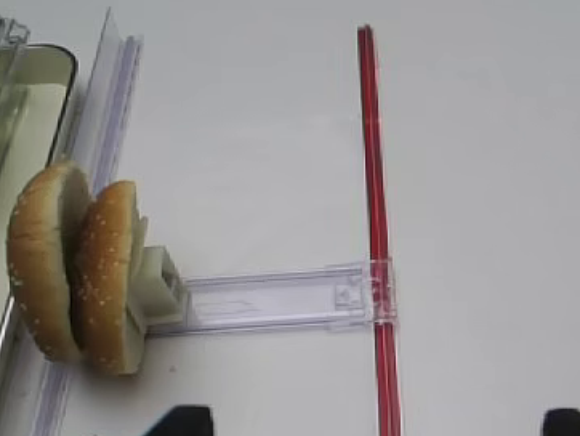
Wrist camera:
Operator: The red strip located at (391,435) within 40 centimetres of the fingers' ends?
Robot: Yes.
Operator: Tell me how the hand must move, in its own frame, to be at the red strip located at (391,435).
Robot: Right: 0.7 centimetres, down: 14.3 centimetres, forward: 19.9 centimetres.
